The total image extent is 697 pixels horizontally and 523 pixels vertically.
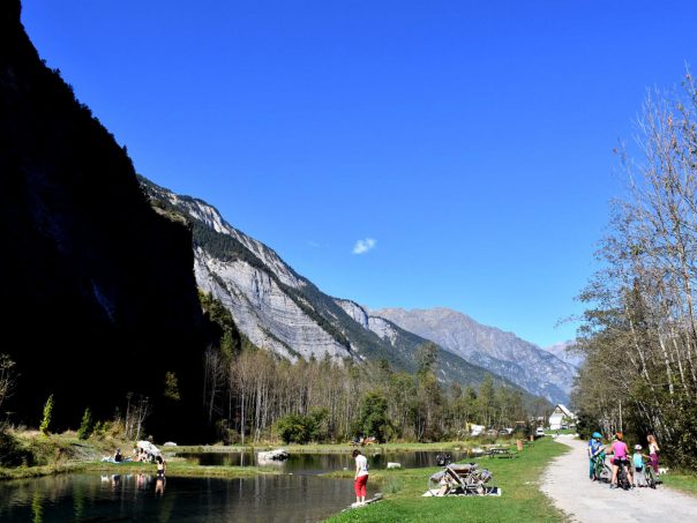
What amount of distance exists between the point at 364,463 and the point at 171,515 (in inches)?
341

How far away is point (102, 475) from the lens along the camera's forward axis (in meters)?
40.1

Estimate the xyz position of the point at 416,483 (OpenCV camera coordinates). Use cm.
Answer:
(414, 1358, 3339)

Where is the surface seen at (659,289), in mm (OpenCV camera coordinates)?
(17121, 1525, 29849)

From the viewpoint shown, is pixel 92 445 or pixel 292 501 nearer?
pixel 292 501

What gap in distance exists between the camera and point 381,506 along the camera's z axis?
22.1 meters

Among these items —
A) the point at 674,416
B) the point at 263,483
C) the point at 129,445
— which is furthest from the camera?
the point at 129,445

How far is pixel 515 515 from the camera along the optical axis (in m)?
17.3

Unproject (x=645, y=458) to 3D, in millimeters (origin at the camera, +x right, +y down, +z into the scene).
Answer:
(15278, 10144, 27884)

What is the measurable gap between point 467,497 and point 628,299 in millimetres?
18705

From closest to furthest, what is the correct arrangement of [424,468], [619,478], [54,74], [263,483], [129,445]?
1. [619,478]
2. [263,483]
3. [424,468]
4. [129,445]
5. [54,74]

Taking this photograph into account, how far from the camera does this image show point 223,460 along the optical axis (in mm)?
60307

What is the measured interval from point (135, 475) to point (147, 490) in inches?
379

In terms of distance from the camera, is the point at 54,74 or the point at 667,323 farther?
the point at 54,74

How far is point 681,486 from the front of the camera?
22.3m

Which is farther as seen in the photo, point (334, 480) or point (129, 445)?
point (129, 445)

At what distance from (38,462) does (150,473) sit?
28.3 feet

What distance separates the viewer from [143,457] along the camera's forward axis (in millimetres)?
51867

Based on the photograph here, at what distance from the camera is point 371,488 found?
35580 mm

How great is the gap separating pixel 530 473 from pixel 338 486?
12.3 meters

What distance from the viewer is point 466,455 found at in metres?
73.4

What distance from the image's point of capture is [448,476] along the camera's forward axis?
25.7 meters

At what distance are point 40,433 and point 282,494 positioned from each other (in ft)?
99.5
